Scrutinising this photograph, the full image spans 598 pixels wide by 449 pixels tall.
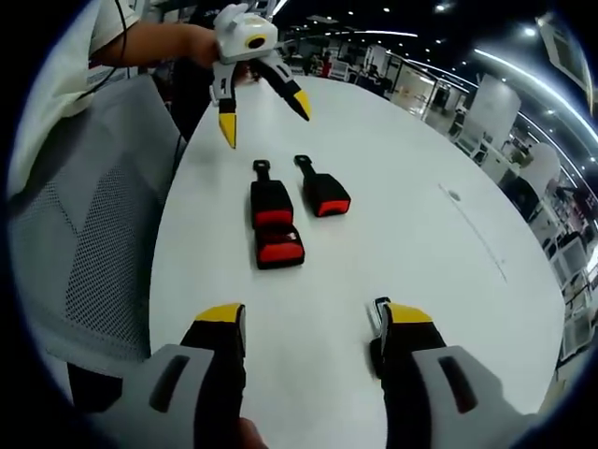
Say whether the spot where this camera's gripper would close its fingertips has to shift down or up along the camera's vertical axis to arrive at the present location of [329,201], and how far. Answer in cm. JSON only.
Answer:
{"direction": "up", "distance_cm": 9.3}

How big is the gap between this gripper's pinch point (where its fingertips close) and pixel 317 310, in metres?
0.07

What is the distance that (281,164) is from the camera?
1.172 feet

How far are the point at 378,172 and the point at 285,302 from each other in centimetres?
34.5

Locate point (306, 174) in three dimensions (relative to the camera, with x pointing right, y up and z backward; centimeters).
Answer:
(0.3, 8.3, -32.0)

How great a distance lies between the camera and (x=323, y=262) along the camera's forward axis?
230mm

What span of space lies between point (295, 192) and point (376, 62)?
17.736ft

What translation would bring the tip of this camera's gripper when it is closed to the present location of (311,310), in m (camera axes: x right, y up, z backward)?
(0.003, -0.024, -0.063)

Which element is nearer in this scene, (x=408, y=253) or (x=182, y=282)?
(x=182, y=282)

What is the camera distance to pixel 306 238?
24.9cm

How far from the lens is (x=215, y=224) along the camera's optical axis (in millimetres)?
239

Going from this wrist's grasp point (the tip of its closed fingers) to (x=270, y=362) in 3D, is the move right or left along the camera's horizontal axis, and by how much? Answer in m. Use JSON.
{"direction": "left", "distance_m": 0.035}

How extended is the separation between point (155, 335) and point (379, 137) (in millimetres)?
704

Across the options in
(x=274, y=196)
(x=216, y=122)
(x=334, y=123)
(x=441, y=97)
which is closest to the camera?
(x=274, y=196)

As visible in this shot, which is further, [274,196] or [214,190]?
[214,190]

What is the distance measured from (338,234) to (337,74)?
4561 mm

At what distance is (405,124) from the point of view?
2.565 feet

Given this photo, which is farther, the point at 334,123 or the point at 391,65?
the point at 391,65

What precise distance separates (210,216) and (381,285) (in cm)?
23.6

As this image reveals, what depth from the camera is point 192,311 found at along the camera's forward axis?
161mm

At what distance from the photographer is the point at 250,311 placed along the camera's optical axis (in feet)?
0.58

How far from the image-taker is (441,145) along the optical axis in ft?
2.47

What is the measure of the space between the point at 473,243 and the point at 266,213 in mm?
419

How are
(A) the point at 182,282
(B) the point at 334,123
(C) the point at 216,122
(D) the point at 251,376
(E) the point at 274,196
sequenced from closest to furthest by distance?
(D) the point at 251,376 < (A) the point at 182,282 < (E) the point at 274,196 < (C) the point at 216,122 < (B) the point at 334,123

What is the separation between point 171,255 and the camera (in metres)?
0.20

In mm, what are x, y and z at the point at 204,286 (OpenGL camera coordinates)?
(-105, -64, -182)

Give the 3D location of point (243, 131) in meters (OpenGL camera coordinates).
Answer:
(-0.152, 0.232, -0.439)
